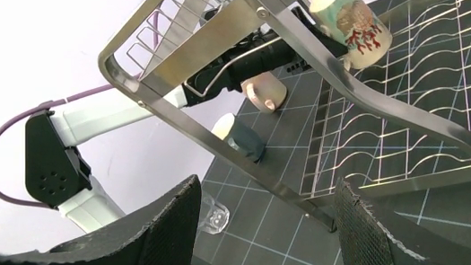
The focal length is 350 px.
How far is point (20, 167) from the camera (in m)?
0.76
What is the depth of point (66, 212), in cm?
50.0
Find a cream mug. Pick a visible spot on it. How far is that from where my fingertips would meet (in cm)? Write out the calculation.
Where the fingertips would meet: at (266, 186), depth ≈ 14.9 cm
Cream mug: at (344, 18), depth ≈ 57.0 cm
Ahead = object depth − fingertip depth = 57.0 − 14.9 = 42.1 cm
Right of the fingertips ≈ 12.0 cm
Down from the fingertips ≈ -22.3 cm
Total distance = √(ahead² + right² + down²) = √(42.1² + 12.0² + (-22.3)²) = 49.1 cm
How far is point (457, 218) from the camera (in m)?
0.43
